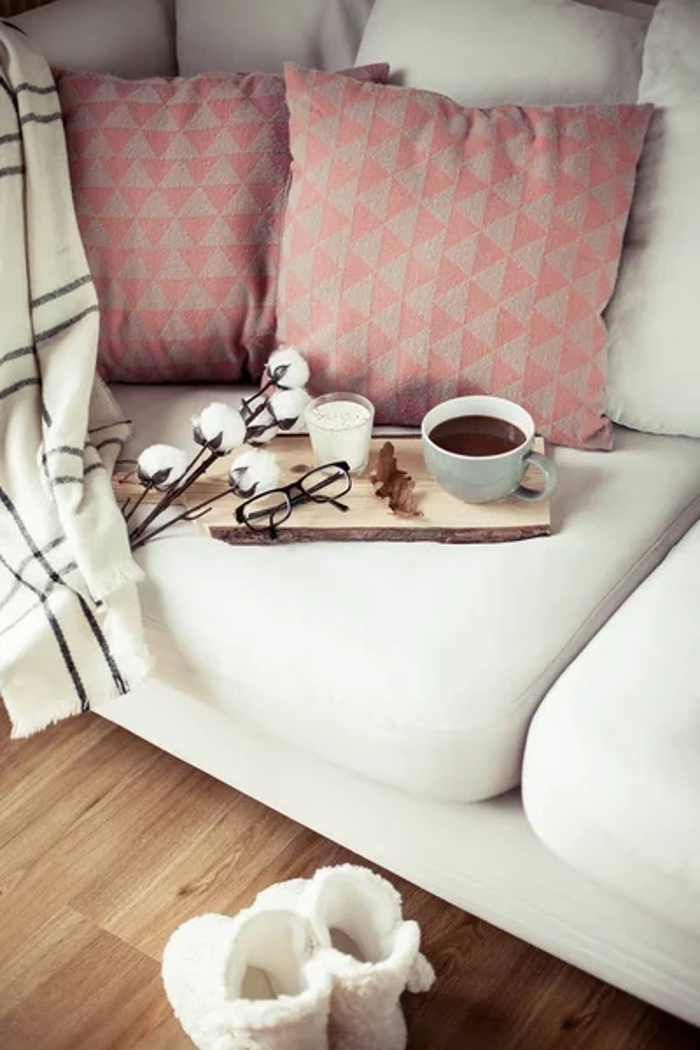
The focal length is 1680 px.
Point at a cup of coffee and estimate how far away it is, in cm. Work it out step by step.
Position in the image: (483, 450)
Opposite edges: (424, 422), (555, 482)
Span in pixels = sqrt((555 - 424)**2 + (482 - 422)**2) = 144 px
True span ~ 14.7 cm
Depth = focal length * true span / span in pixels = 1680 * 14.7 / 144 = 171.5 cm
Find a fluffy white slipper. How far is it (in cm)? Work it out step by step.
Position in the image: (359, 952)
Opposite edges: (326, 868), (398, 1049)
Span in pixels = sqrt((398 - 326)**2 + (1049 - 868)**2) = 195 px
True span ~ 18.5 cm
Depth = focal length * true span / span in pixels = 1680 * 18.5 / 195 = 159.4 cm
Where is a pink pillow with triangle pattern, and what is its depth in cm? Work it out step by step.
Position in the image: (457, 249)
Opposite edges: (293, 161), (604, 329)
Span in pixels = sqrt((604 - 293)**2 + (329 - 161)**2) = 353 px
True span ~ 37.3 cm
Depth = focal length * true span / span in pixels = 1680 * 37.3 / 353 = 177.5 cm
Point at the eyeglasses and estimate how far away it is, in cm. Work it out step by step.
Position in the image: (294, 497)
Opposite edges: (238, 522), (349, 475)
Span in pixels = sqrt((349 - 238)**2 + (522 - 475)**2) = 121 px
True span ~ 12.5 cm
Depth = focal length * true span / span in pixels = 1680 * 12.5 / 121 = 173.6 cm
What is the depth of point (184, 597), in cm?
168.2
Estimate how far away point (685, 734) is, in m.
1.495
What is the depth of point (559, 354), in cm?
176.3
